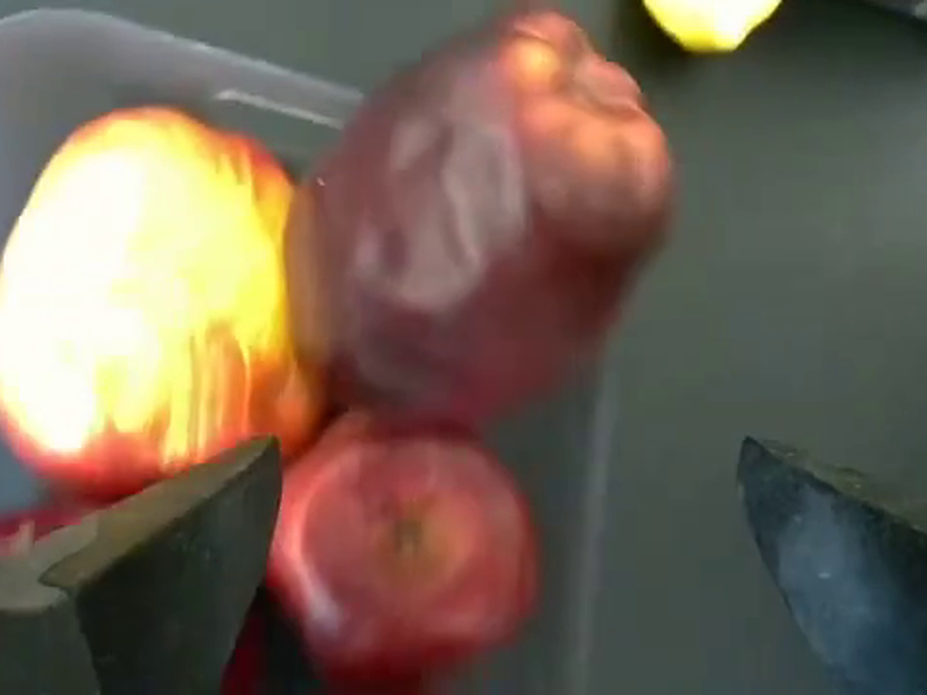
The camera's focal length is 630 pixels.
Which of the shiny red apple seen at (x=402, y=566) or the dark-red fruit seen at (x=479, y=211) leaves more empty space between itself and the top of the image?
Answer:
The shiny red apple
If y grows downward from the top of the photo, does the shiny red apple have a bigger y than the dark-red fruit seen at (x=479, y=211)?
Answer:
Yes
